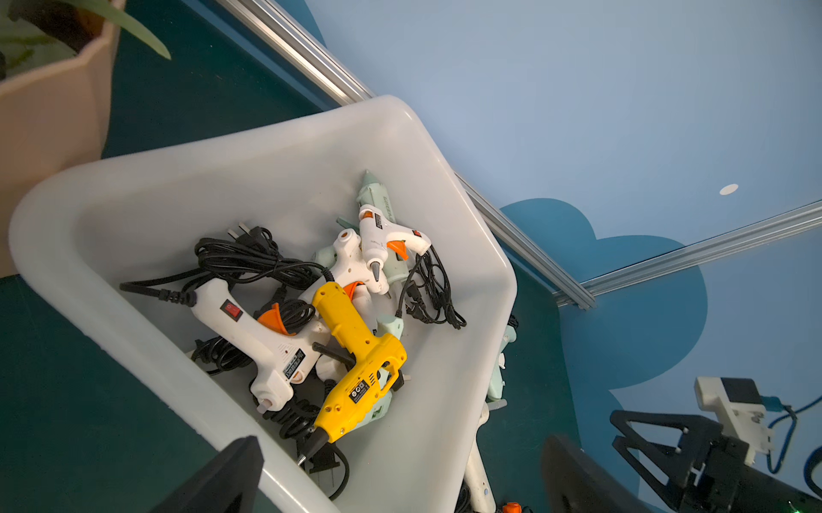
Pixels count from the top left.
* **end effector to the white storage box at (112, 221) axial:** 0.093 metres
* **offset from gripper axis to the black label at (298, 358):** Left 0.093 metres, then down 0.084 metres
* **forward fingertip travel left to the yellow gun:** 0.112 metres
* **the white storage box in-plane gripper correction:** Left 0.163 metres, then up 0.042 metres
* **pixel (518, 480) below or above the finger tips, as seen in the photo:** Below
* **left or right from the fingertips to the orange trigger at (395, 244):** Left
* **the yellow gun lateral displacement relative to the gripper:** Left 0.040 metres
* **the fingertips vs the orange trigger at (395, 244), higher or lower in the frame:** Lower
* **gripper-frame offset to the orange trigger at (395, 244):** Left 0.013 metres, then down 0.042 metres, then forward 0.274 metres
